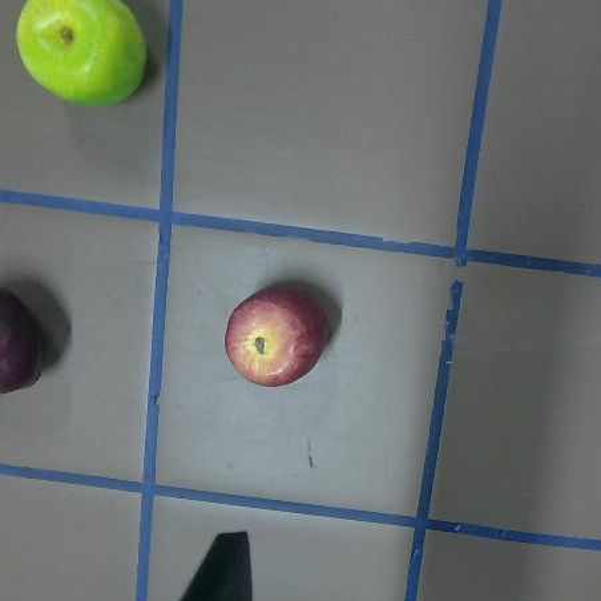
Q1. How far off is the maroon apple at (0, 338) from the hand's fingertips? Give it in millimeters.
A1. 428 mm

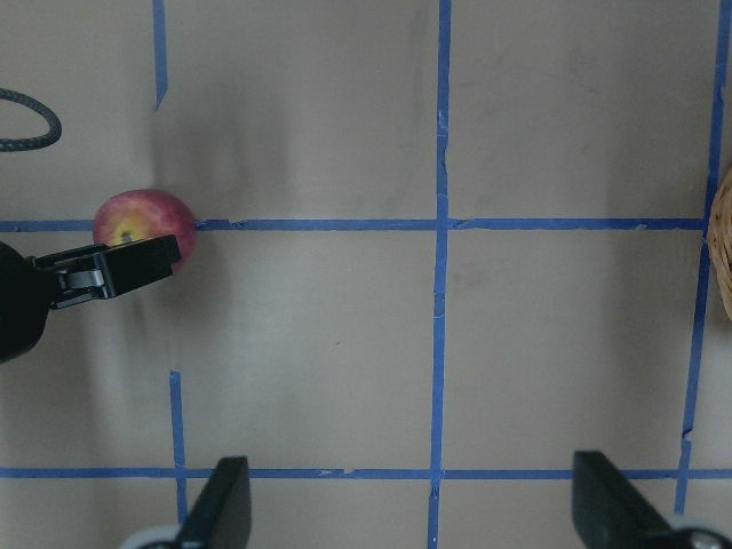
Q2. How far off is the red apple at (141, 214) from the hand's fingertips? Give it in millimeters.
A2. 335 mm

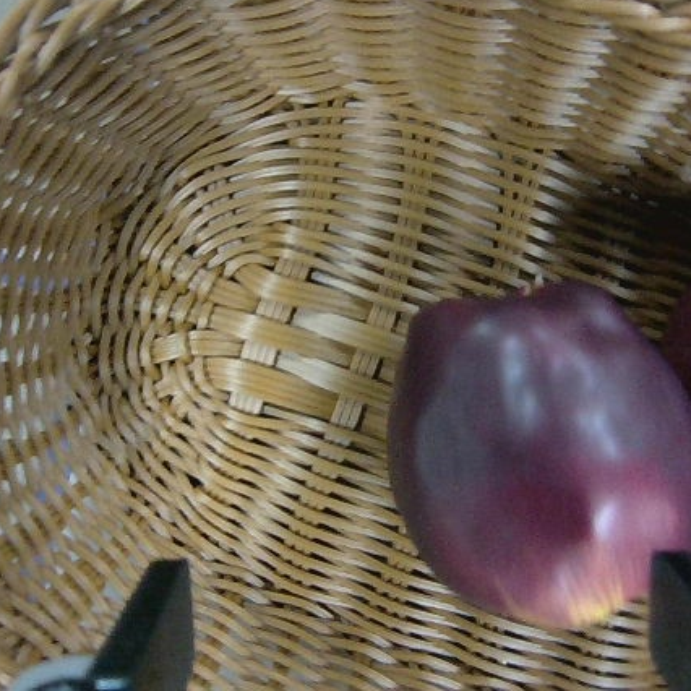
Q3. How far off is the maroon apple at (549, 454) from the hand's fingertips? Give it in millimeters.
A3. 41 mm

